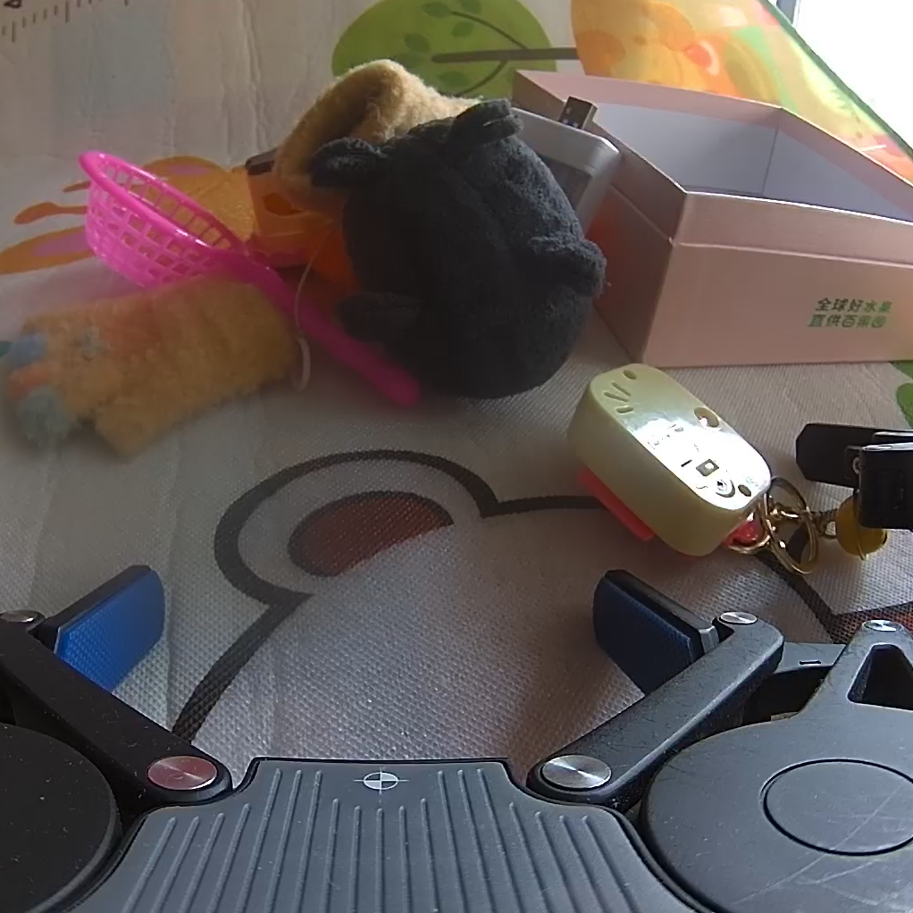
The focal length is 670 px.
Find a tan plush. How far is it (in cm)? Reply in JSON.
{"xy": [378, 103], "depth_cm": 19.4}
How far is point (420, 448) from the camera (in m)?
0.198
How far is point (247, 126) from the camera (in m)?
0.426
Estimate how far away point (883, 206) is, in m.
0.279
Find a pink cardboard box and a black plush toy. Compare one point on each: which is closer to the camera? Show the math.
Pink cardboard box: at (750, 239), depth ~ 19.7 cm
Black plush toy: at (473, 260), depth ~ 17.6 cm
Depths: 17.6 < 19.7
Answer: black plush toy
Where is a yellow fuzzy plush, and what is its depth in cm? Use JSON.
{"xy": [145, 361], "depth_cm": 19.6}
